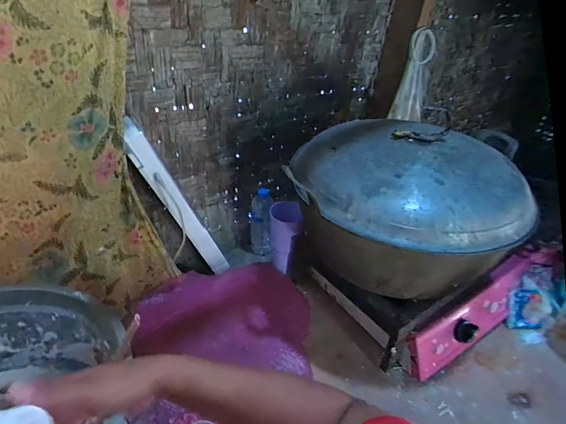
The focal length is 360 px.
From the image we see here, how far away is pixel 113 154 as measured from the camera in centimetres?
65.2

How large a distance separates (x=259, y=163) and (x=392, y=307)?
0.56 metres

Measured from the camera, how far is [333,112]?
1103 mm

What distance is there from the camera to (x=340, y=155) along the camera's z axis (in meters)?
0.70

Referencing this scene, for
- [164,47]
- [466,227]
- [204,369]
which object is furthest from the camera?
[164,47]

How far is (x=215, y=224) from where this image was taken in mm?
1053

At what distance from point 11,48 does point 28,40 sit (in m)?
0.02

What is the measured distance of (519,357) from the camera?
77.6 centimetres

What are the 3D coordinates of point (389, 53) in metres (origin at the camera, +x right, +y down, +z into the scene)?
(0.325, -0.483, 1.100)

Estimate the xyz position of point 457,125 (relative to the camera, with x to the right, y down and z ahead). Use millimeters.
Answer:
(736, -365, 1523)

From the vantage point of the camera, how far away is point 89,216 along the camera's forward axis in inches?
26.28

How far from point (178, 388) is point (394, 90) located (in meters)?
1.02

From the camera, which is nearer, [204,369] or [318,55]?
[204,369]

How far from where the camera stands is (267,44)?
85.3cm

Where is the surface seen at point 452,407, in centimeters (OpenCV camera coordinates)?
(31.6, 36.5, 67.6)

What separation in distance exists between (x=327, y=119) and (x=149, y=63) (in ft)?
1.83

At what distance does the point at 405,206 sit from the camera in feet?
1.84

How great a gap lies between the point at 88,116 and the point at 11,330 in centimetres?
40.1

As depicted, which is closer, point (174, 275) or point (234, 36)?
point (234, 36)

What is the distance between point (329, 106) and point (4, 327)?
936mm

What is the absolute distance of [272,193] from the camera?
1.12m

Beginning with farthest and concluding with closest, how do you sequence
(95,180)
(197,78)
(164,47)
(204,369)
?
(197,78) → (164,47) → (95,180) → (204,369)

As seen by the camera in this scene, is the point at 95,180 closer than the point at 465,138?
Yes
